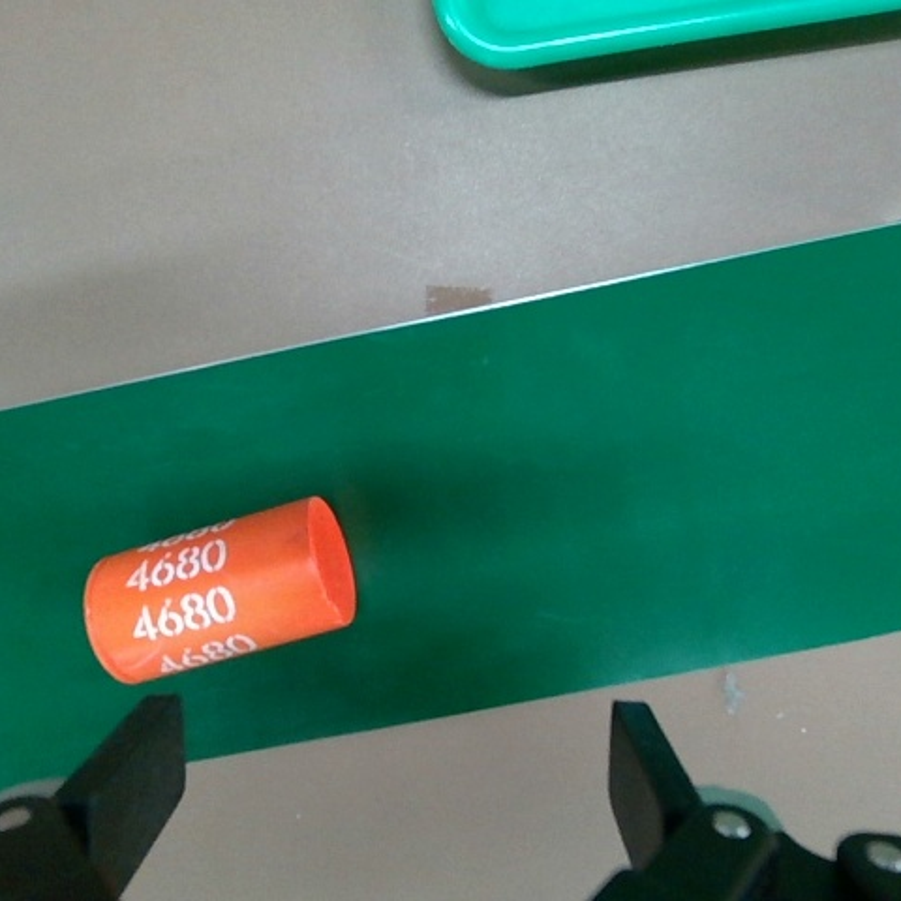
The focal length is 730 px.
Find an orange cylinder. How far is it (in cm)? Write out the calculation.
Pixel: (207, 595)
Edges: (86, 629), (348, 556)
Span in the image = √((348 - 86)² + (629 - 556)²) = 272 px
True span ≈ 8.5 cm
Depth = focal length · true span / span in the image = 730 · 8.5 / 272 = 22.8 cm
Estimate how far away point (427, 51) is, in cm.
30.5
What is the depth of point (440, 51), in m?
0.30
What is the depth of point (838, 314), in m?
0.25
